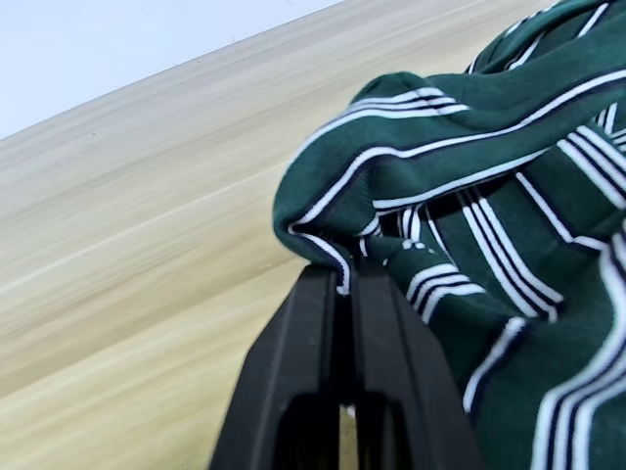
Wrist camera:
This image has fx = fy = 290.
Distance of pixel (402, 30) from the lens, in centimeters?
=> 32.6 cm.
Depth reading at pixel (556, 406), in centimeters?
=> 6.4 cm.
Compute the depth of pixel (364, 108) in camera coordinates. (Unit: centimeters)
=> 9.7 cm.
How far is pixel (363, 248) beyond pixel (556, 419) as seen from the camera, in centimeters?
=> 2.7 cm.
